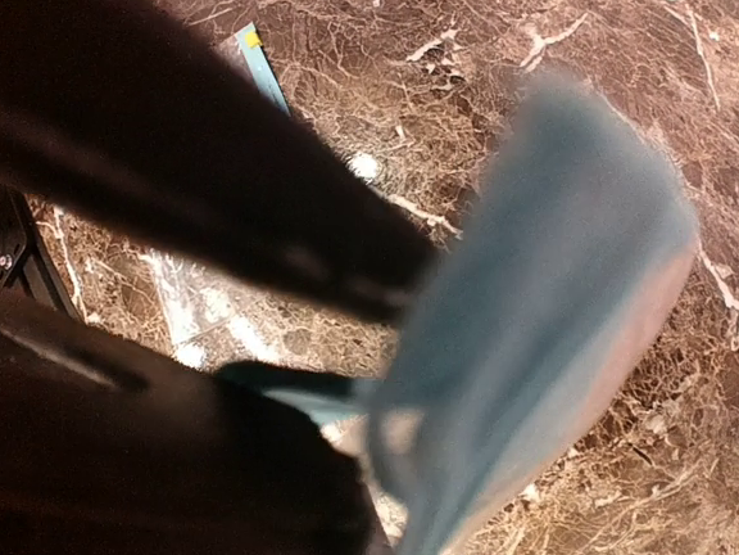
How far is the spot at (586, 422) located from the spot at (661, 493)? In cm, please. Just the number. 7.0
Say the depth of the spot at (529, 96). In cm, please. Just the number. 23.7
Depth to the spot at (724, 257), please. In cm, please. Just the number. 20.0
Of the spot at (661, 493) and the spot at (90, 235), which is a longer way from the camera? spot at (90, 235)
Could you work out the distance between the spot at (724, 257) and the spot at (53, 248)? In cm, please. Just the number. 48.8
How far do you reckon the spot at (312, 121) is from the spot at (90, 235)? In cm, please. Just the number. 19.7
Would you say the spot at (312, 121) or the spot at (586, 422) is farther from the camera? spot at (312, 121)
I need to know if the spot at (53, 248) is closer than 50 centimeters to the camera. Reply YES or NO. YES
